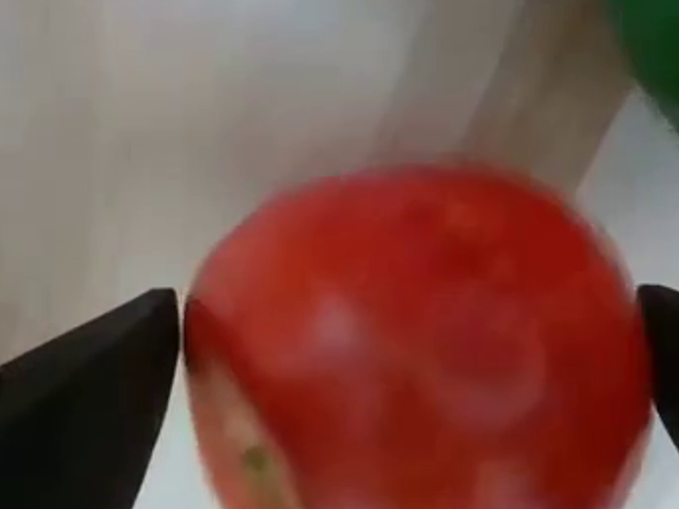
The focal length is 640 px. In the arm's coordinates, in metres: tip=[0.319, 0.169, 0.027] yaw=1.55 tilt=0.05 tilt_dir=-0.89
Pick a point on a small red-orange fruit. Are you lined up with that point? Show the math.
Small red-orange fruit: pixel (418, 363)
Spot straight below the gripper: (405, 318)
Offset right in the picture ≈ 0.001 m
Offset up in the picture ≈ 0.010 m, after correcting for the viewing angle (in raw pixels, the point is below the landing spot)
Picture right, in the arm's axes = (cos(yaw), sin(yaw)) = (cos(1.55), sin(1.55)) = (0.021, 1.000)
Picture up, in the arm's axes = (-sin(yaw), cos(yaw)) = (-1.000, 0.021)
Move = offset right · picture right + offset up · picture up = 0.001 · (0.021, 1.000) + 0.010 · (-1.000, 0.021) = (-0.010, 0.001) m
New position = tip + move = (0.319, 0.169) + (-0.010, 0.001) = (0.309, 0.170) m
Length of the move = √((-0.010)² + 0.001²) = 0.010 m
Lined up (within 0.02 m)? 0.010 < 0.02, so yes
